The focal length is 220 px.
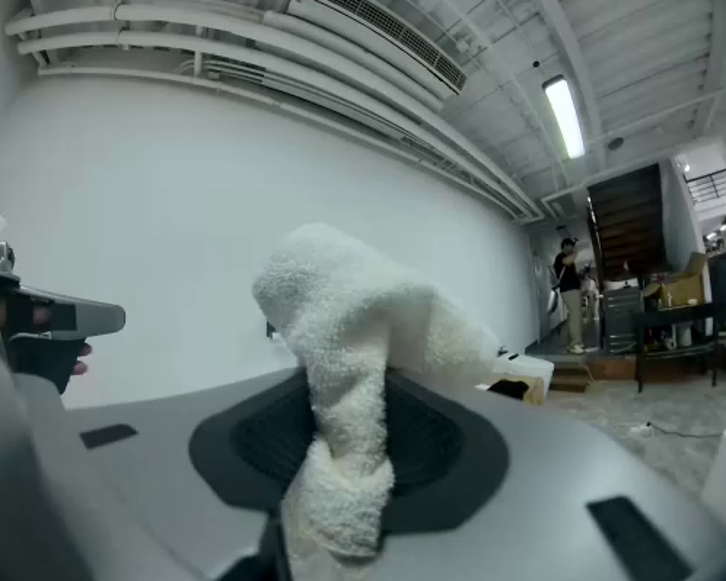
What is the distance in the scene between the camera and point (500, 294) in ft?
8.83

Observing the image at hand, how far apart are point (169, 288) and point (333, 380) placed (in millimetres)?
1136

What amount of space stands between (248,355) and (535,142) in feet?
10.84

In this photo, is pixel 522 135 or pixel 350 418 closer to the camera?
pixel 350 418

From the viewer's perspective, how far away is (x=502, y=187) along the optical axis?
7.640 ft

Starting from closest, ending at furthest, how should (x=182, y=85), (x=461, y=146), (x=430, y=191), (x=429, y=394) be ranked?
(x=429, y=394) → (x=182, y=85) → (x=461, y=146) → (x=430, y=191)

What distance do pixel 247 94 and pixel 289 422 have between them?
1655 millimetres

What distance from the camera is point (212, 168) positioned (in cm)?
92.2

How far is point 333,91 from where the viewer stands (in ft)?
3.44

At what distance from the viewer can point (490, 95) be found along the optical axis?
132.2 centimetres

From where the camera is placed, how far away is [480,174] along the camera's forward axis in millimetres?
1995

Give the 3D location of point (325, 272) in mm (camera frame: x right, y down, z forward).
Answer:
(-18, -8, 102)

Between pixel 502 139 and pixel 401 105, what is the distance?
1.46 m

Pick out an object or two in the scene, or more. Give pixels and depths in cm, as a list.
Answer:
- white terry cloth (349,399): 9.4 cm

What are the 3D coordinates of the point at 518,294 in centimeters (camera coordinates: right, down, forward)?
(243.6, 11.4, 310.7)

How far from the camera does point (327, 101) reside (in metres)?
1.20

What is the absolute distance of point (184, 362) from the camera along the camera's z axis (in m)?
0.84

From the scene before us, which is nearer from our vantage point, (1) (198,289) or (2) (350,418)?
(2) (350,418)
